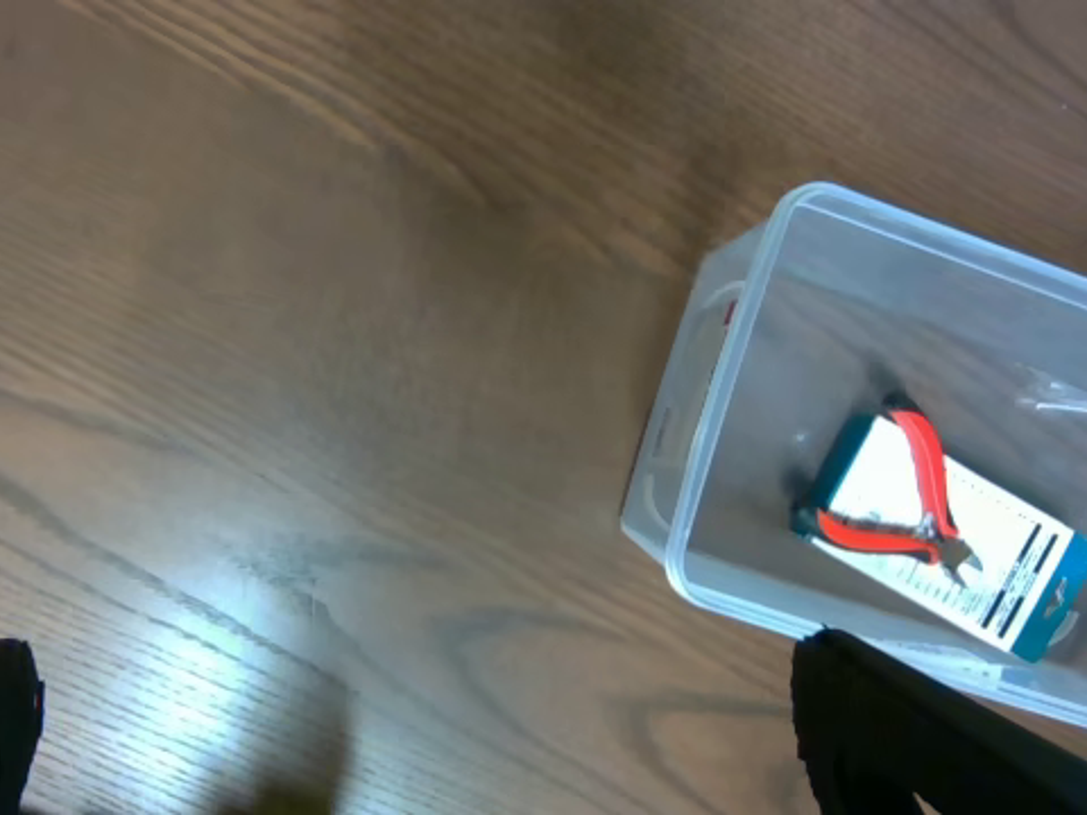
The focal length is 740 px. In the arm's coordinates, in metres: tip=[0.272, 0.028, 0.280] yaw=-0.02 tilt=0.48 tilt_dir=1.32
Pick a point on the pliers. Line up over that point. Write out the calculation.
Pliers: pixel (929, 542)
Spot straight below the gripper: (372, 479)
Error right in the image ≈ 0.291 m
Error up in the image ≈ -0.030 m
Image right, in the arm's axes = (cos(yaw), sin(yaw)) = (cos(-0.02), sin(-0.02)) = (1.000, -0.020)
Image up, in the arm's axes = (-sin(yaw), cos(yaw)) = (0.020, 1.000)
Move = error right · image right + error up · image up = 0.291 · (1.000, -0.020) + (-0.030) · (0.020, 1.000) = (0.290, -0.036) m
Goal = tip + move = (0.272, 0.028) + (0.290, -0.036) = (0.562, -0.008) m
Length of the move = √(0.290² + (-0.036)²) = 0.292 m
Lined up to begin with (within 0.02 m)? 0.292 ≥ 0.02, so no
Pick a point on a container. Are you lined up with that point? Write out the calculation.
Container: pixel (891, 304)
Spot straight below the gripper: (372, 479)
Error right in the image ≈ 0.282 m
Error up in the image ≈ 0.097 m
Image right, in the arm's axes = (cos(yaw), sin(yaw)) = (cos(-0.02), sin(-0.02)) = (1.000, -0.020)
Image up, in the arm's axes = (-sin(yaw), cos(yaw)) = (0.020, 1.000)
Move = error right · image right + error up · image up = 0.282 · (1.000, -0.020) + 0.097 · (0.020, 1.000) = (0.284, 0.091) m
Goal = tip + move = (0.272, 0.028) + (0.284, 0.091) = (0.556, 0.119) m
Length of the move = √(0.284² + 0.091²) = 0.298 m
Lined up (within 0.02 m)? 0.298 ≥ 0.02, so no
